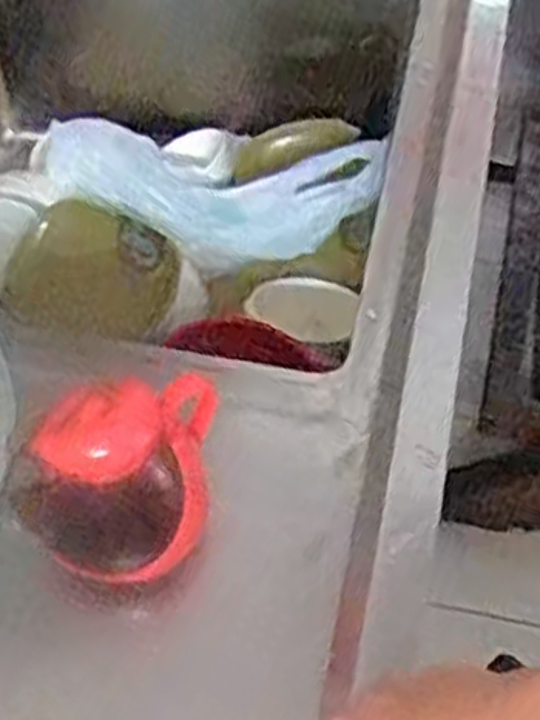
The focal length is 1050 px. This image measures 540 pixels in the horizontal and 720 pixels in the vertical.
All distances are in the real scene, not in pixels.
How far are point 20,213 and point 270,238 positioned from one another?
10.52 inches

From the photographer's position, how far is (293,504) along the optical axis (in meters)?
0.641

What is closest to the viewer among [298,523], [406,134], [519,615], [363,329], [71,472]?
[71,472]

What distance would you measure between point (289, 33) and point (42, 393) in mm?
590

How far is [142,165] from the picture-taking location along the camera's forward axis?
1076mm

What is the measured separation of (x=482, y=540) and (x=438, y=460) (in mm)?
132

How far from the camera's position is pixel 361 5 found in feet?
3.482

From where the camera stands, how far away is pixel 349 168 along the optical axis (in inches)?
40.20

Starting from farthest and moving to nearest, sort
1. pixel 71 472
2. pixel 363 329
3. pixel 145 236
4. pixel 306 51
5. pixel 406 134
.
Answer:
pixel 306 51, pixel 145 236, pixel 406 134, pixel 363 329, pixel 71 472

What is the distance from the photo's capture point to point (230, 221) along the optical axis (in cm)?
104.8

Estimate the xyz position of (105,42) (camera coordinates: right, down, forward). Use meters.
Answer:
(-0.186, -0.357, 1.198)

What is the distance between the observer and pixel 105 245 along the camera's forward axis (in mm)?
985

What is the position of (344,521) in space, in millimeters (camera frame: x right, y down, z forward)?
(45, 99, 638)

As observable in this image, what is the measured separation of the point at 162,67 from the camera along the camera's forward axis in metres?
1.213

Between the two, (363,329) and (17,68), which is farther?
(17,68)

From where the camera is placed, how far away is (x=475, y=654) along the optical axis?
1.407m

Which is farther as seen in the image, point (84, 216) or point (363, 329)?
point (84, 216)

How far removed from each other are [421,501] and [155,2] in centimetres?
74.5

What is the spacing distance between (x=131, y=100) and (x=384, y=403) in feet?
2.268

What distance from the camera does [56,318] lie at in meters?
1.025

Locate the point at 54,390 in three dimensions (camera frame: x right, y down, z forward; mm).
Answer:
(-143, 20, 688)

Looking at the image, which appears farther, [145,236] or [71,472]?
[145,236]

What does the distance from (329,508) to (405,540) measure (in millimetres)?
856
